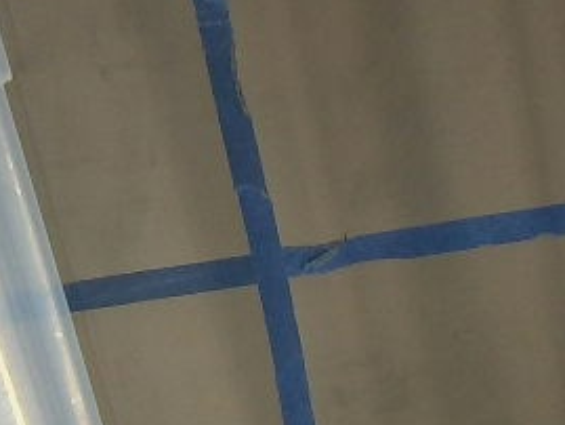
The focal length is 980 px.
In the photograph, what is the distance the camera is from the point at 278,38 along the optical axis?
29.4cm

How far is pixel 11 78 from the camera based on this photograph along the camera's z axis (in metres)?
0.31

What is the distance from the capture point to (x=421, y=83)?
0.959 ft

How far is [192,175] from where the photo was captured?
309 mm

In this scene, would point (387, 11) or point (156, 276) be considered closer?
point (387, 11)

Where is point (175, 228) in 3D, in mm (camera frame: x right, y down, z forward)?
(-34, 5, 314)

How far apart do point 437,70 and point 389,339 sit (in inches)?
3.48

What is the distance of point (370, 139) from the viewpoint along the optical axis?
0.981ft

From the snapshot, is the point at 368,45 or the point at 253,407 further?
the point at 253,407

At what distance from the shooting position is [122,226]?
316mm

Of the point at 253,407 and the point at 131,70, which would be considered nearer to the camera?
the point at 131,70

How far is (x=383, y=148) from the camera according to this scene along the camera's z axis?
0.30 m

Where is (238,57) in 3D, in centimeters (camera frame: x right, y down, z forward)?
(-1.3, -4.7, 29.7)

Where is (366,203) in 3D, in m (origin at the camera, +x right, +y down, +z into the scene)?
(0.026, -0.003, 0.304)

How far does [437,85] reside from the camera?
292 mm

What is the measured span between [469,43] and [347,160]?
52 millimetres

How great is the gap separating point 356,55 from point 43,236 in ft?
0.38

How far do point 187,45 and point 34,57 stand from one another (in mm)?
47

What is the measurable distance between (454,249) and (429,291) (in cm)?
1.6

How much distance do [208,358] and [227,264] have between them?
0.110ft

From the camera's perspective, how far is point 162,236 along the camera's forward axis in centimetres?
31.5
